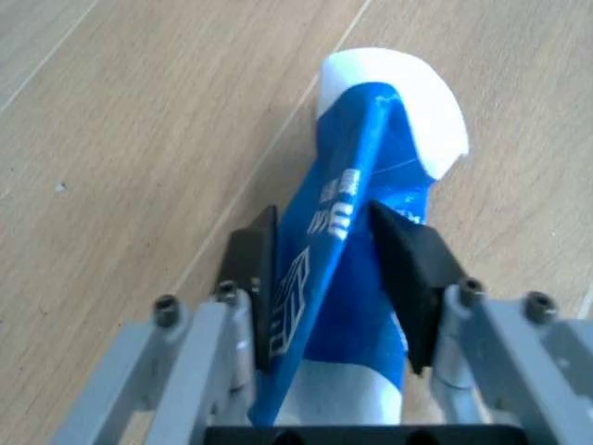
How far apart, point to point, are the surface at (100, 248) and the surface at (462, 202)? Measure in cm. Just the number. 20.1
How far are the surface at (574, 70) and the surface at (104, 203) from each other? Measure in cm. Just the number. 28.2
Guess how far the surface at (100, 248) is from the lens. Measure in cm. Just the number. 16.4
